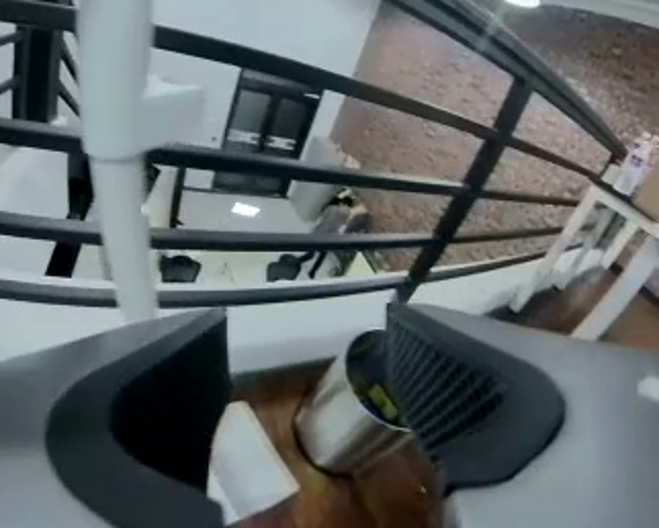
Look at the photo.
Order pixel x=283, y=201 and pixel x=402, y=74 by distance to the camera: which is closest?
pixel x=402, y=74
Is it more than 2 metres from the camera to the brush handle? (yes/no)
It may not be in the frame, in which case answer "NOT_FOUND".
NOT_FOUND
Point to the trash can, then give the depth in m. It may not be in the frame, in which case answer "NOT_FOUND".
x=348, y=410, 0.64 metres
